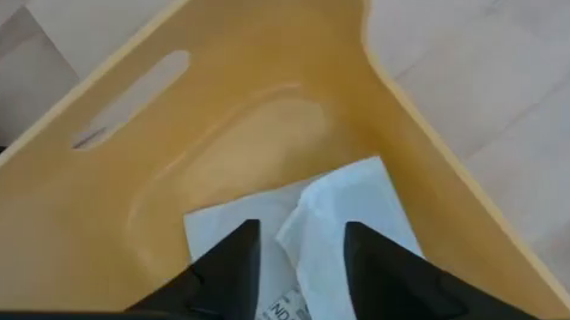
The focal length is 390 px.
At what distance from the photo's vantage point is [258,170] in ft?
0.583

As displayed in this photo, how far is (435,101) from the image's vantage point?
17.6cm

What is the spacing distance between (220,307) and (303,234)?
0.290 feet

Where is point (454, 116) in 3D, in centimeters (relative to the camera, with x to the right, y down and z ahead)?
(7.5, -1.9, 17.6)

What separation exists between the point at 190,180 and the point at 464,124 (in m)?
0.126

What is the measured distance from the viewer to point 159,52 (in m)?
0.108

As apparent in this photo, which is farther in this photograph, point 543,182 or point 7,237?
point 543,182

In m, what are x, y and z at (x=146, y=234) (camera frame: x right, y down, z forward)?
(-0.065, 0.035, 0.176)

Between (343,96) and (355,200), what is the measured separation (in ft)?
0.171

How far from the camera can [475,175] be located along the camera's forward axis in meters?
0.176

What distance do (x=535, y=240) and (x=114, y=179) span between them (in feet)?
0.610

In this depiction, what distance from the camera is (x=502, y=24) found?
0.176 meters

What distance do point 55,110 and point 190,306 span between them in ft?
0.230

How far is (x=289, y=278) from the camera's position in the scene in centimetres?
16.7

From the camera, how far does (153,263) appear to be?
6.94 inches

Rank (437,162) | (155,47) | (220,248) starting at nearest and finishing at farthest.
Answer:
1. (220,248)
2. (155,47)
3. (437,162)

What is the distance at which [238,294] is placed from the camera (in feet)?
0.231

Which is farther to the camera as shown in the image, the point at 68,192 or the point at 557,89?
the point at 557,89

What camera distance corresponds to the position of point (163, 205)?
17.7 centimetres

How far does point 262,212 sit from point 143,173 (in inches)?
2.24

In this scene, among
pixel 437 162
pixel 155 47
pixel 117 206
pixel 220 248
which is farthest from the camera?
pixel 117 206

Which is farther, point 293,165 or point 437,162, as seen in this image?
point 293,165

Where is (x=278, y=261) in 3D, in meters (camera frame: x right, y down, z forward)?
(-0.003, 0.045, 0.169)
